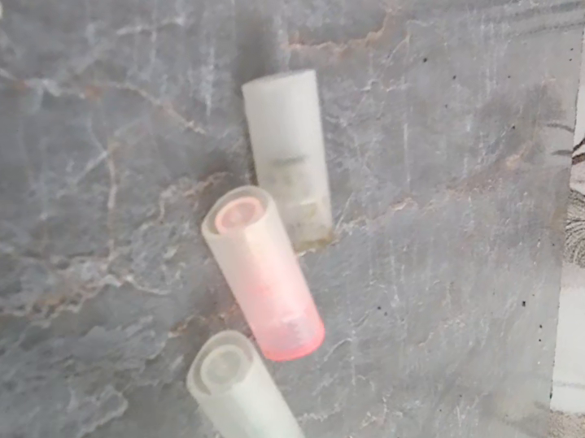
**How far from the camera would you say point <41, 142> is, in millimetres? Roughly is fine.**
~76mm

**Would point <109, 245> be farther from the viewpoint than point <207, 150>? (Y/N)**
N

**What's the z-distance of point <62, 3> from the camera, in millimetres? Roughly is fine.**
~79mm

